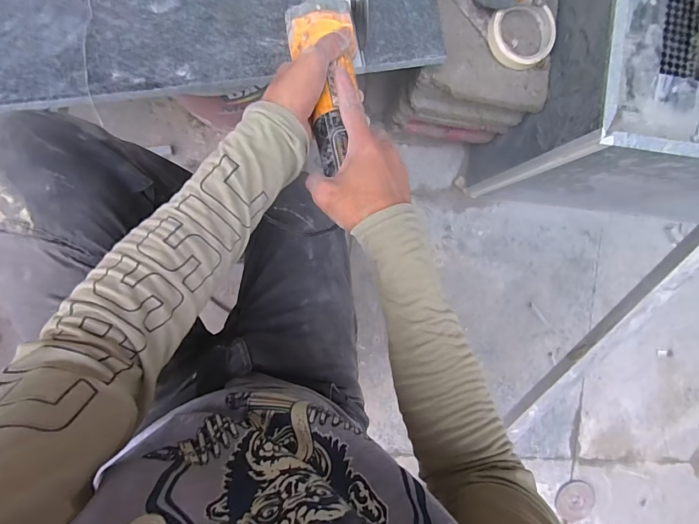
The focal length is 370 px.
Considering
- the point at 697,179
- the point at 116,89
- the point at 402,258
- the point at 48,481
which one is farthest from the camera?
the point at 697,179

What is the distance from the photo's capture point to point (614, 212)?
0.87 m

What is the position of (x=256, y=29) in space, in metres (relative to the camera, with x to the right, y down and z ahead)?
(-0.115, -0.288, 0.469)

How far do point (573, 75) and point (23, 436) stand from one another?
670 millimetres

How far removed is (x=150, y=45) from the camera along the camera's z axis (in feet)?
1.50

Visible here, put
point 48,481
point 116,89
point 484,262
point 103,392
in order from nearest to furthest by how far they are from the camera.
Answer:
1. point 48,481
2. point 103,392
3. point 116,89
4. point 484,262

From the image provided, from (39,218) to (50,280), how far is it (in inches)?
2.11

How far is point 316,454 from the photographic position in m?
0.30

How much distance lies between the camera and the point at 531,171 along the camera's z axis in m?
0.59

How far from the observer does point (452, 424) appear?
1.042ft

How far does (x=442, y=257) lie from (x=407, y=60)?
1.540ft

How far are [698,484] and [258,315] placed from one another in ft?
4.08

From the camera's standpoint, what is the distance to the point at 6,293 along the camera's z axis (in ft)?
1.06

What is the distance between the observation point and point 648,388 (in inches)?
36.28

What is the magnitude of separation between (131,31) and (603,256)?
102.4 centimetres

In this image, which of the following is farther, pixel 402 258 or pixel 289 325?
pixel 289 325

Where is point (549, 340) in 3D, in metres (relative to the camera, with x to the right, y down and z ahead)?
(0.492, 0.192, 0.885)

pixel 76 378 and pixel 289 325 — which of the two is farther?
pixel 289 325

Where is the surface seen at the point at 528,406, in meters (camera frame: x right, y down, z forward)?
(0.326, 0.262, 0.653)

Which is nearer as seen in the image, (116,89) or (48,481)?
(48,481)

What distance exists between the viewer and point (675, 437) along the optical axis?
3.039 ft

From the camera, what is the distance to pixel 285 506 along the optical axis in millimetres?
233

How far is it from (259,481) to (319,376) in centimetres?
22.6
